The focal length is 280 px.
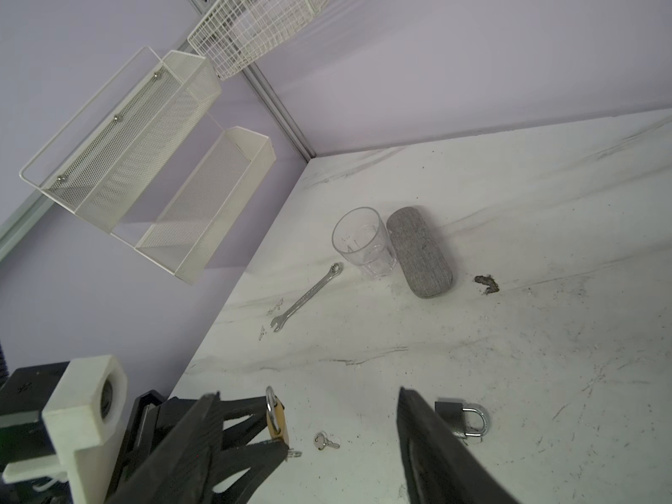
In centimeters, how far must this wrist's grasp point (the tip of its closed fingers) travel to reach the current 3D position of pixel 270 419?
10.9

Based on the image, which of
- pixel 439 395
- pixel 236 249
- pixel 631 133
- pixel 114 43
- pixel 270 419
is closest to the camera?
pixel 270 419

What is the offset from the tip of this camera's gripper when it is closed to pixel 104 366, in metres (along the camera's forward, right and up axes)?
(0.038, -0.106, -0.006)

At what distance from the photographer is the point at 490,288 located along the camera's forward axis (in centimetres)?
39.1

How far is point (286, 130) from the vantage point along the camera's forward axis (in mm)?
791

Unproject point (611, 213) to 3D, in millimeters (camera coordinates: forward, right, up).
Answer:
(369, 320, 43)

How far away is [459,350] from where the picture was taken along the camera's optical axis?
14.57 inches

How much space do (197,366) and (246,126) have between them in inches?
21.92

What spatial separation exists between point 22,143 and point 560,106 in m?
0.855

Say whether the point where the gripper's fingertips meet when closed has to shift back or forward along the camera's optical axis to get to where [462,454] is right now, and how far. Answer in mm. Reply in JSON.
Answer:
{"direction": "back", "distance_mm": 25}

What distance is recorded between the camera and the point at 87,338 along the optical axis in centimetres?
50.8

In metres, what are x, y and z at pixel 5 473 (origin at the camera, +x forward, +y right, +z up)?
(0.116, -0.151, -0.095)

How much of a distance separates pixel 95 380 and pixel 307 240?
1.698 ft

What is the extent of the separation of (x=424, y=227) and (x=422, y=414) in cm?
39.2

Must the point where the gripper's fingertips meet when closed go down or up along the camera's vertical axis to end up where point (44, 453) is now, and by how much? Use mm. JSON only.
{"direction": "down", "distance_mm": 40}

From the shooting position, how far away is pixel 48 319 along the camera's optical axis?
46.1 cm

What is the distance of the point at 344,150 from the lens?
2.582ft

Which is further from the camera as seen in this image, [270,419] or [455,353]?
[455,353]

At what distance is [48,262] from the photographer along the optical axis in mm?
449

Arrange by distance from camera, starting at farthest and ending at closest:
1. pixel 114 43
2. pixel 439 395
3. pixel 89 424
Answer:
pixel 114 43 > pixel 439 395 > pixel 89 424

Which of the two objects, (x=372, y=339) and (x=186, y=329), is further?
(x=186, y=329)

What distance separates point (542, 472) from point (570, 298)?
0.167 meters

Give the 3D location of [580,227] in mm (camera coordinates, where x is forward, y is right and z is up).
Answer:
(378, 293, 29)

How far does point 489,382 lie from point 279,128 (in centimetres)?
72.1

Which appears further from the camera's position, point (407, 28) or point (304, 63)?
point (304, 63)

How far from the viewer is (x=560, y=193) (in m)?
0.412

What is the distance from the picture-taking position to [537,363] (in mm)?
328
